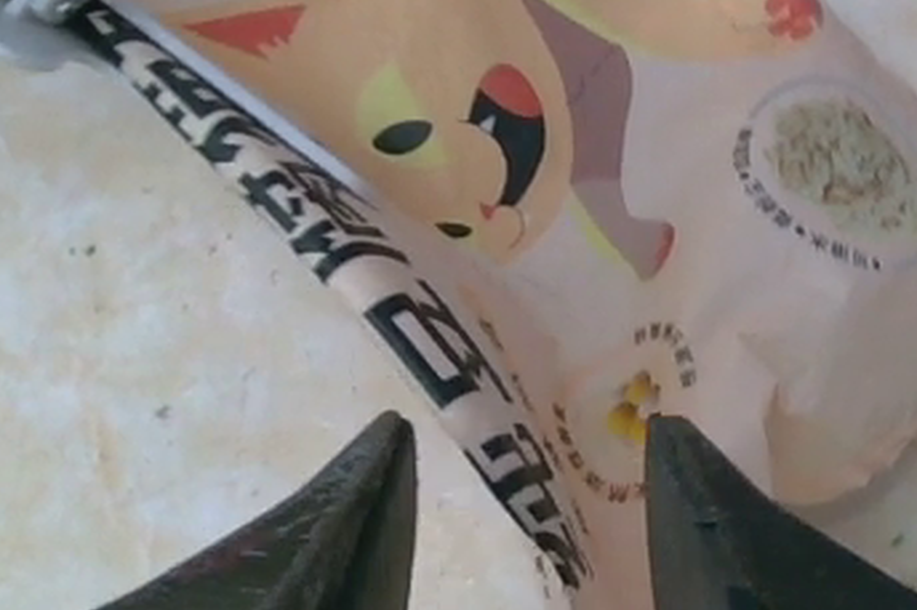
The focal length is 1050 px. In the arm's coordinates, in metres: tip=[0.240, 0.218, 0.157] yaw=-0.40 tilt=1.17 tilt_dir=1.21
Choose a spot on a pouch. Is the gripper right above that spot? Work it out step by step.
Pouch: at (726, 185)
Where the gripper would land: (588, 524)
Gap right in the image ≈ 0.034 m
Gap up in the image ≈ 0.064 m
Image right, in the arm's axes = (cos(yaw), sin(yaw)) = (cos(-0.40), sin(-0.40)) = (0.921, -0.389)
Image up, in the arm's axes = (-sin(yaw), cos(yaw)) = (0.389, 0.921)
Move = gap right × image right + gap up × image up = 0.034 × (0.921, -0.389) + 0.064 × (0.389, 0.921) = (0.056, 0.046) m
Goal = tip + move = (0.240, 0.218) + (0.056, 0.046) = (0.296, 0.264) m
Distance to move = √(0.056² + 0.046²) = 0.072 m
Lined up (within 0.02 m)? 0.072 ≥ 0.02, so no
